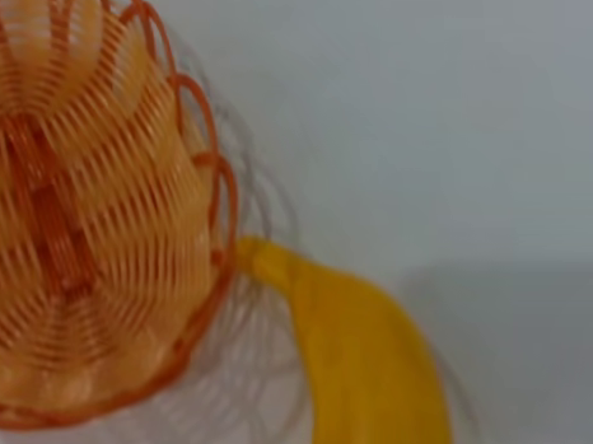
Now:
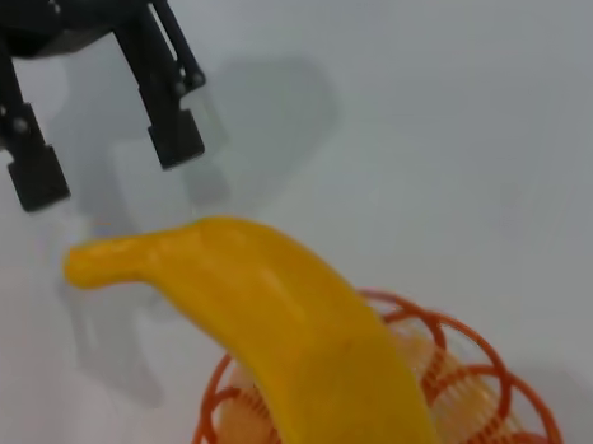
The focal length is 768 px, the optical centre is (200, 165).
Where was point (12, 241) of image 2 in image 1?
out of view
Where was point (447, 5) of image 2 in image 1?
out of view
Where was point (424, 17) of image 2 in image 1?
out of view
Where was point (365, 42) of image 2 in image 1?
out of view
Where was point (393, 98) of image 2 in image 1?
out of view
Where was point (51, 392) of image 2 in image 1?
out of view
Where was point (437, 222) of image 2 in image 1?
out of view
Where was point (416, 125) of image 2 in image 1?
out of view
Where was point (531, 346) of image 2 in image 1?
out of view
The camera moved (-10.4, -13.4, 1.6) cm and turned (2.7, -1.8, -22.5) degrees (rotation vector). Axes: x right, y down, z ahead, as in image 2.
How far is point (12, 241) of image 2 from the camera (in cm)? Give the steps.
Match in image 1: out of view, so can't triangulate
Depth ≈ 33.4 cm
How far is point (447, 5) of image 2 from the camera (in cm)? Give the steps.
Match in image 1: out of view, so can't triangulate
Depth ≈ 41.8 cm
